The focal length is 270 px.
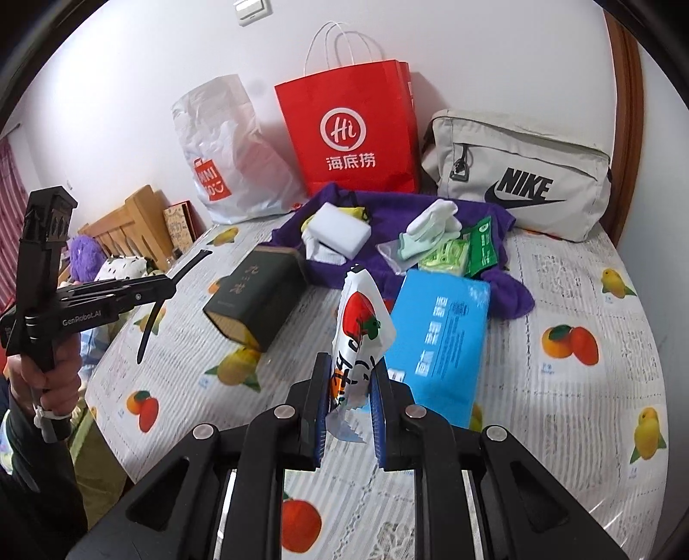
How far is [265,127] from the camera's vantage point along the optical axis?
538mm

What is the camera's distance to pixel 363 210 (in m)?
0.42

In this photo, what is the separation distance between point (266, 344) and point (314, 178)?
365 mm

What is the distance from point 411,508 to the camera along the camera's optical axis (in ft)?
0.51

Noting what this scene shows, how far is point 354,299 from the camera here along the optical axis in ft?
0.33

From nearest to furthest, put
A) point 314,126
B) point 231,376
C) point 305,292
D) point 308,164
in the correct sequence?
point 231,376 < point 305,292 < point 314,126 < point 308,164

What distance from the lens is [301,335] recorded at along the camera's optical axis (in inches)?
12.17

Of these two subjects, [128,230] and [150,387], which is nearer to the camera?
[150,387]

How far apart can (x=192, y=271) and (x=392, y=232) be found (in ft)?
1.30

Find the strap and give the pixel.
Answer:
(151, 324)

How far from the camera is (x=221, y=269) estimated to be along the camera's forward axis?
45.0cm

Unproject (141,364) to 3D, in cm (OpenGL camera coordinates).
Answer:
(-33.3, -11.4, -31.7)

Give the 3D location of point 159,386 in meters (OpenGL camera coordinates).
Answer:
(-0.267, -0.130, -0.284)

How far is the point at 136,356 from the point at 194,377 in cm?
16.6

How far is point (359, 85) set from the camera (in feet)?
1.12

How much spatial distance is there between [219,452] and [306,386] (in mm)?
40

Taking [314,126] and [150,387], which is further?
[314,126]

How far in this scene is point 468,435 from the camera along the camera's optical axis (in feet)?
0.22
